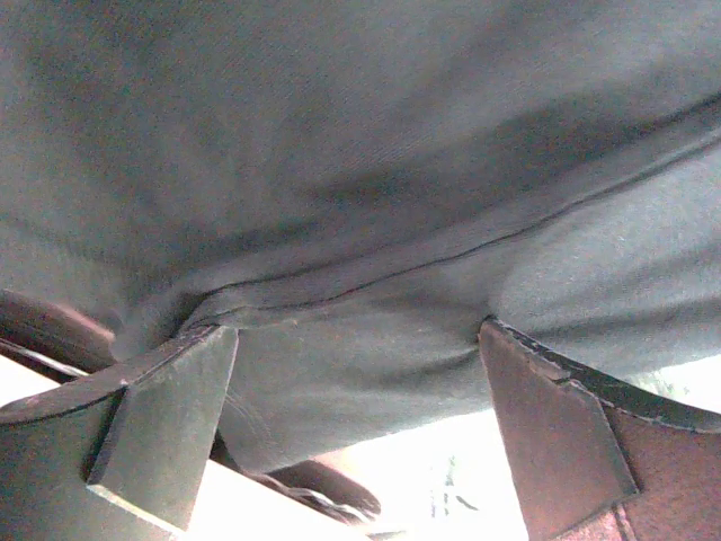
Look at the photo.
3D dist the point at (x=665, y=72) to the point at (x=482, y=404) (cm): 12.1
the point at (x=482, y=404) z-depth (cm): 16.9
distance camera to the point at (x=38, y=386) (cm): 17.4
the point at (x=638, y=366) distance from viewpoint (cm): 14.7
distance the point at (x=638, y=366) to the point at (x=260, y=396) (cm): 14.1
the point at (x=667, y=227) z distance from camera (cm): 12.0
